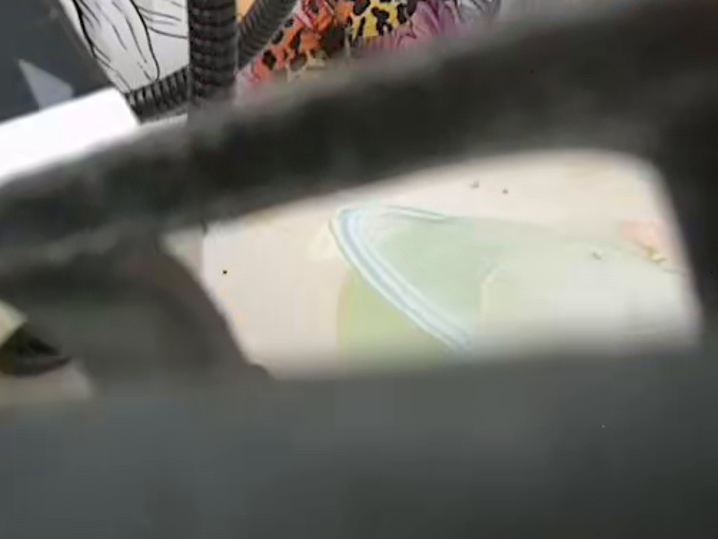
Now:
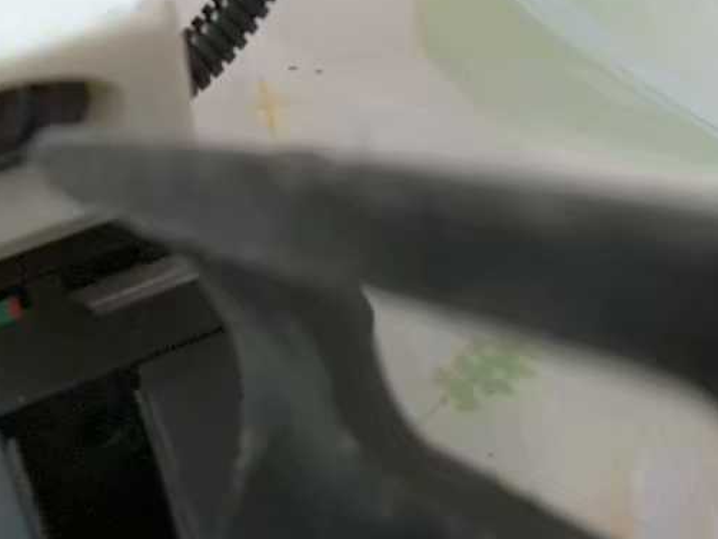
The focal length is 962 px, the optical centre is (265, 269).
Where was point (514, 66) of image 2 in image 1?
hidden
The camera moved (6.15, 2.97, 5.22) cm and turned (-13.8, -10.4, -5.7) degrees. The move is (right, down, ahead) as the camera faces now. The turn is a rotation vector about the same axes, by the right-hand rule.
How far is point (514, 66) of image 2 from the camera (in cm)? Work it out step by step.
Same point in image 1: hidden, so can't triangulate
Estimated depth: about 38.7 cm
